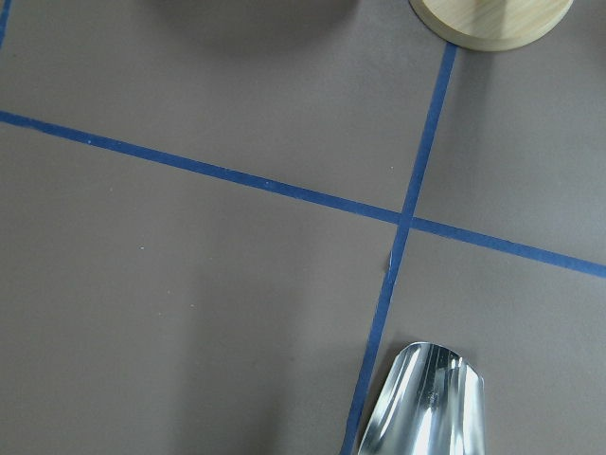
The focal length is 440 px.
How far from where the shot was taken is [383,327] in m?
0.369

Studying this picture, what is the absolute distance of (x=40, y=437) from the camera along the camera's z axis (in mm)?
380

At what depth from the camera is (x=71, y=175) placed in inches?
15.39

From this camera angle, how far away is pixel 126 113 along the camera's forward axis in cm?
39.1

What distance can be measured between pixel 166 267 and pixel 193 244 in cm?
3.2

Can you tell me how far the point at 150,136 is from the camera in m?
0.389

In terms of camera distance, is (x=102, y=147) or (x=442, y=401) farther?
(x=102, y=147)

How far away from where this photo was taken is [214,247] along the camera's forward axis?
38.0 centimetres

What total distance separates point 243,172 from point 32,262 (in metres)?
0.205

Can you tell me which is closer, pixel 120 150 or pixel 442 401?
pixel 442 401

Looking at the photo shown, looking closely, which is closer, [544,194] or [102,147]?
[544,194]

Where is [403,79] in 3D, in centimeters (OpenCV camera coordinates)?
(8.6, -12.7, 37.8)

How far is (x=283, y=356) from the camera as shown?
372 mm

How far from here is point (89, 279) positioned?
38.5 cm

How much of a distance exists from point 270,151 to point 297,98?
5.2 cm

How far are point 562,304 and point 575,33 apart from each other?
23.0 cm

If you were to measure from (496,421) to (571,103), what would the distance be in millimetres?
273

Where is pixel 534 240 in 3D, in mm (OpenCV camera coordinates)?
(192, 12, 366)

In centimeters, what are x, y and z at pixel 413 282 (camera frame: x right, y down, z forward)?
(9.2, 4.7, 36.9)

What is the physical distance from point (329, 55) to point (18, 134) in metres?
0.289

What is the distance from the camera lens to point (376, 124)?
0.377 metres
